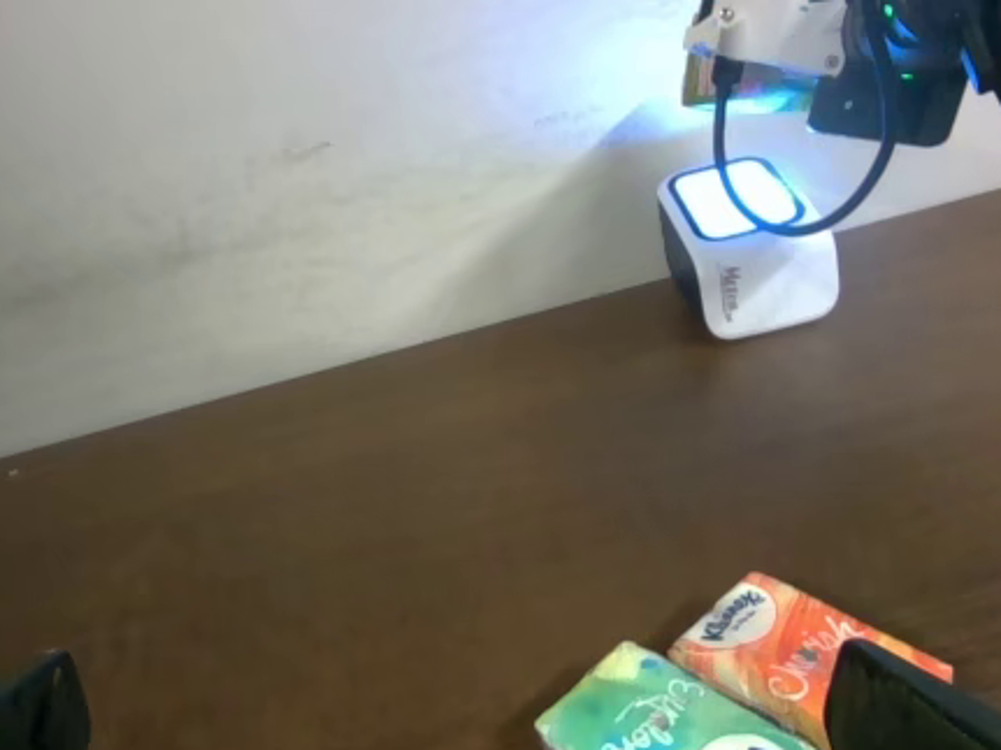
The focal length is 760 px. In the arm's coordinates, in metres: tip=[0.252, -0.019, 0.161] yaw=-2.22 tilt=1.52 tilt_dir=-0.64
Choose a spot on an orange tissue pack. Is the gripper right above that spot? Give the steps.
Orange tissue pack: pixel (762, 646)
Going straight down, the gripper lands: below the image
Error right in the image ≈ 0.075 m
Error up in the image ≈ 0.125 m
Image right, in the arm's axes = (cos(yaw), sin(yaw)) = (cos(-2.22), sin(-2.22)) = (-0.605, -0.797)
Image up, in the arm's axes = (-sin(yaw), cos(yaw)) = (0.797, -0.605)
Move = error right × image right + error up × image up = 0.075 × (-0.605, -0.797) + 0.125 × (0.797, -0.605) = (0.054, -0.135) m
Target = tip + move = (0.252, -0.019) + (0.054, -0.135) = (0.306, -0.154) m
Distance to move = √(0.054² + (-0.135)²) = 0.145 m
Lined up (within 0.02 m)? 0.145 ≥ 0.02, so no
